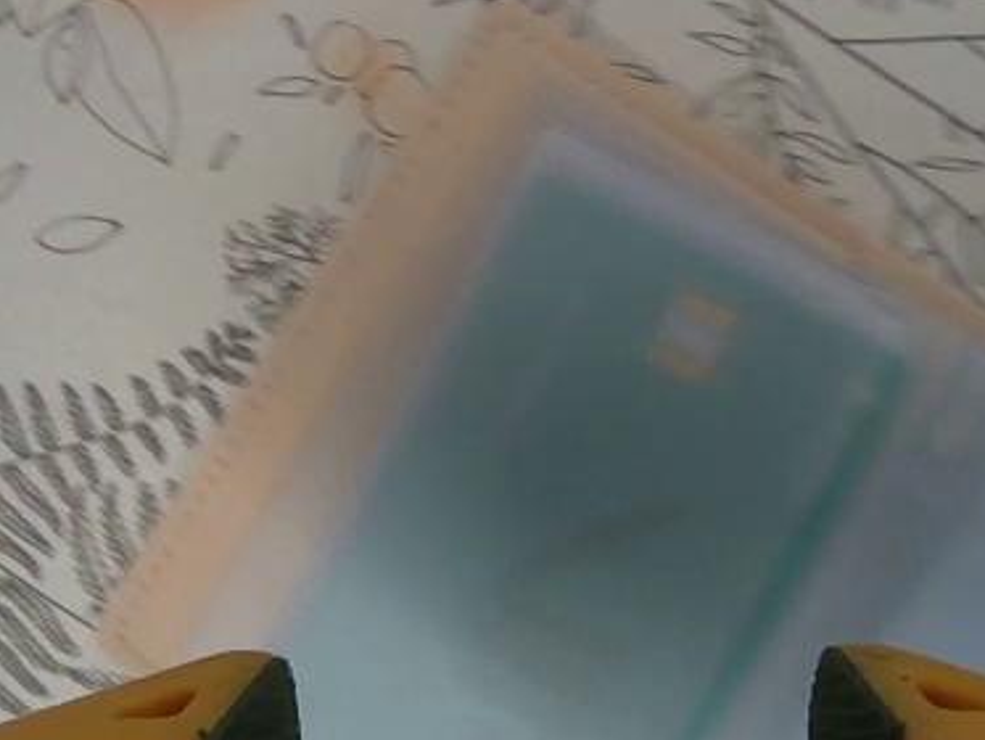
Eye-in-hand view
Distance from the fingertips to the teal credit card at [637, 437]: 5.3 centimetres.
